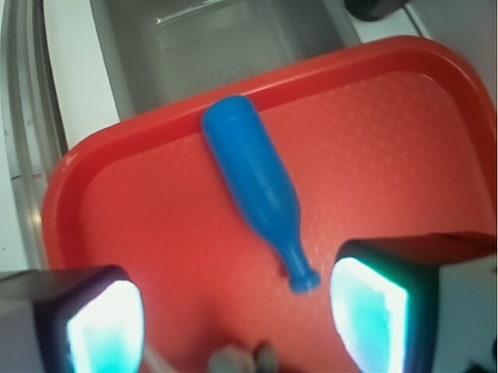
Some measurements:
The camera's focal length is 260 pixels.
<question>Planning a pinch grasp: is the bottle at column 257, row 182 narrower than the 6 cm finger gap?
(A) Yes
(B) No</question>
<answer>(A) Yes</answer>
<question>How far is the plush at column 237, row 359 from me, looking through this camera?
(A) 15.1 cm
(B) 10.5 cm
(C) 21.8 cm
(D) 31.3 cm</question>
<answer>(B) 10.5 cm</answer>
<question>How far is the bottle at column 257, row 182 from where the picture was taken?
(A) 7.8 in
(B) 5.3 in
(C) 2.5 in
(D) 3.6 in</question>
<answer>(B) 5.3 in</answer>
